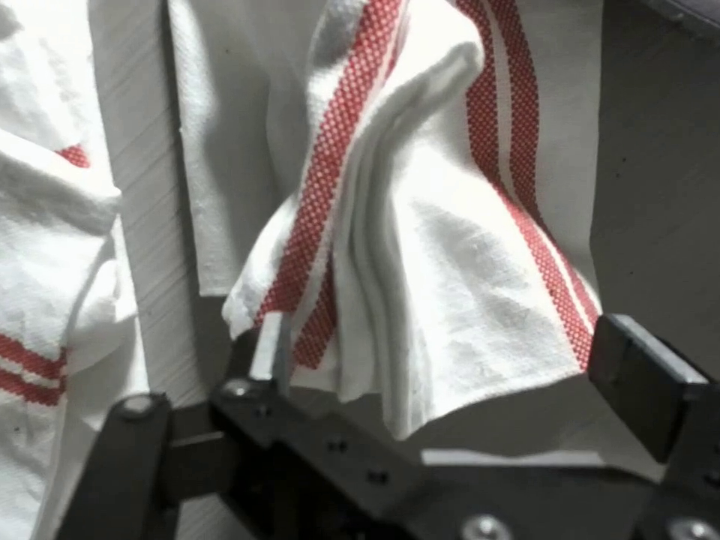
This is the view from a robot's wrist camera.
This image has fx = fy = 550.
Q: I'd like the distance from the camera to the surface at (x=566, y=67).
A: Looks like 8.1 inches.
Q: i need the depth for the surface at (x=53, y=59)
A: 7.7 inches, roughly.
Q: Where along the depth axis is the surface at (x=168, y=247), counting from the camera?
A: Maybe 8.8 inches.
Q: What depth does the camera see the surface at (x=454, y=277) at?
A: Close to 6.9 inches.
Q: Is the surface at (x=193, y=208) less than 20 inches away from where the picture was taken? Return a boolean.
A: true
